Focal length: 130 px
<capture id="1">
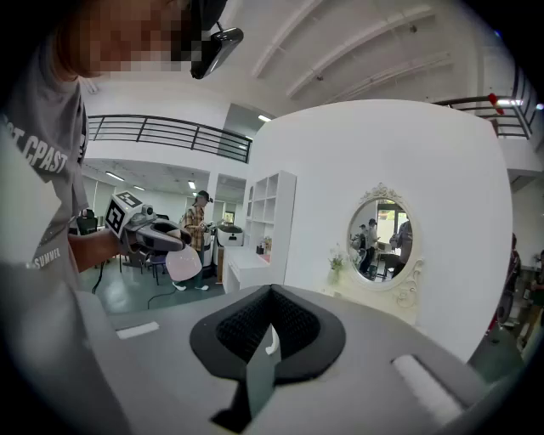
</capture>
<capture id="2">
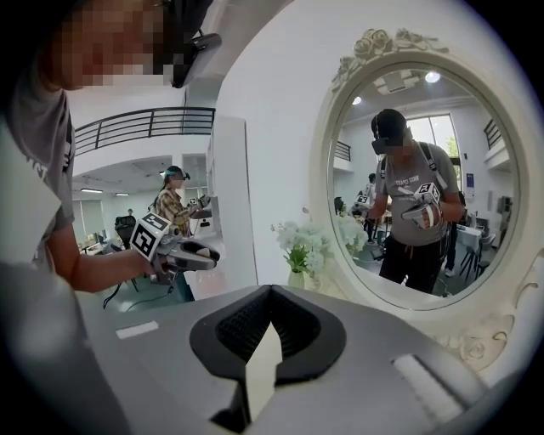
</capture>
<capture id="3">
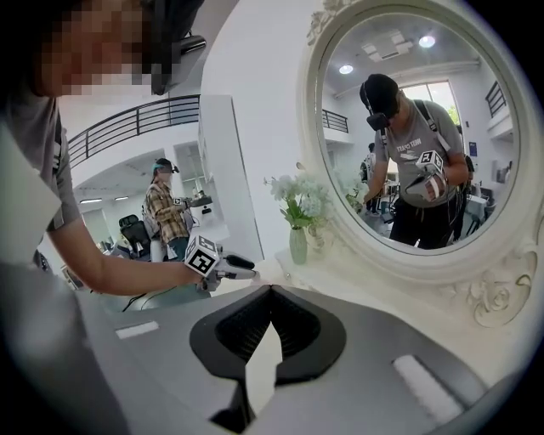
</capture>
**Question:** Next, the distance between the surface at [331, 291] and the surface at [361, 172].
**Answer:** 1.0 feet

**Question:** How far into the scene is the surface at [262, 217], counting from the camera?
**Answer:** 3.3 feet

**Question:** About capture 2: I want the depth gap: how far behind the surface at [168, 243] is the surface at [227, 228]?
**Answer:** 2.7 feet

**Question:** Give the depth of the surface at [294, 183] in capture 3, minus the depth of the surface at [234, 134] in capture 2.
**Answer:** -2.3 feet

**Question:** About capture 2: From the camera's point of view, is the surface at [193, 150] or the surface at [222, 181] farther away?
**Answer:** the surface at [193, 150]

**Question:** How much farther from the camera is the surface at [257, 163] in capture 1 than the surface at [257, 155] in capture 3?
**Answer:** 8.0 feet

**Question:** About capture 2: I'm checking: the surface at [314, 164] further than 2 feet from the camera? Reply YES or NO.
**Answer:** NO

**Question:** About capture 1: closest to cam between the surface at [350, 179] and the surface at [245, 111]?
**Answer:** the surface at [350, 179]

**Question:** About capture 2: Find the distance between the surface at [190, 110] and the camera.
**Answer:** 8.8 feet

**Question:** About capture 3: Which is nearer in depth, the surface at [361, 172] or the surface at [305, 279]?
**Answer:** the surface at [361, 172]

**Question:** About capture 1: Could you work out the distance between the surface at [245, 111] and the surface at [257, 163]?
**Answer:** 10.3 feet

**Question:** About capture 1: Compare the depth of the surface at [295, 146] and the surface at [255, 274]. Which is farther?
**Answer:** the surface at [295, 146]

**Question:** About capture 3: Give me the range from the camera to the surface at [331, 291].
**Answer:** 0.9 feet

